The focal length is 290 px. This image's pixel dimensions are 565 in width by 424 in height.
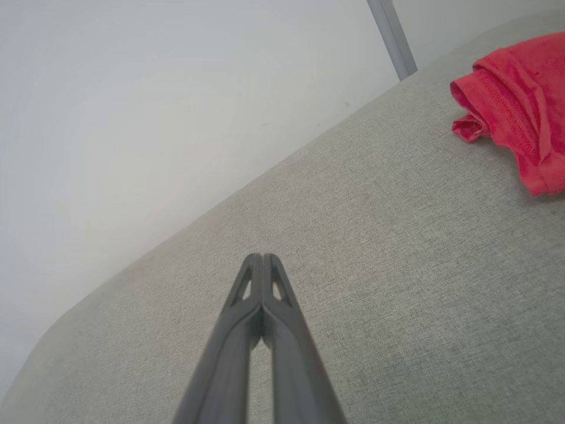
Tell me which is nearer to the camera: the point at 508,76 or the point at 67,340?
the point at 508,76

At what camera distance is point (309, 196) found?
0.305 m

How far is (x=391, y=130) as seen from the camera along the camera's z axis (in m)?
0.309

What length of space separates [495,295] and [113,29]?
574 millimetres

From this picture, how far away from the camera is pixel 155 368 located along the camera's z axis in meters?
0.266

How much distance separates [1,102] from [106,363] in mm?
460

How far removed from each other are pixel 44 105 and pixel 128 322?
0.407 meters

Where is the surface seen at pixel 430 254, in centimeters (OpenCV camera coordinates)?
(9.3, 2.7, 19.2)

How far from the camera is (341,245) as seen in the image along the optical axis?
235 millimetres

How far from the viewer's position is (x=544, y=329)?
0.139 metres

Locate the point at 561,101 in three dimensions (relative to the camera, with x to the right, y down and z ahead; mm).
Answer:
(176, -70, 189)

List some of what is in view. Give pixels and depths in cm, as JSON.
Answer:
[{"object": "garment", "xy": [559, 111], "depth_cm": 18.7}]

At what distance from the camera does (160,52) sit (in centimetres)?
47.9

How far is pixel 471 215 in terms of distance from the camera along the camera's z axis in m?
0.194

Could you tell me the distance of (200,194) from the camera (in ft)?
2.046

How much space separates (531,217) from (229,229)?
27.8cm

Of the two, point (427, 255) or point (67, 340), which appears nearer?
point (427, 255)

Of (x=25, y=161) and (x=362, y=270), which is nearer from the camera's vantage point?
(x=362, y=270)
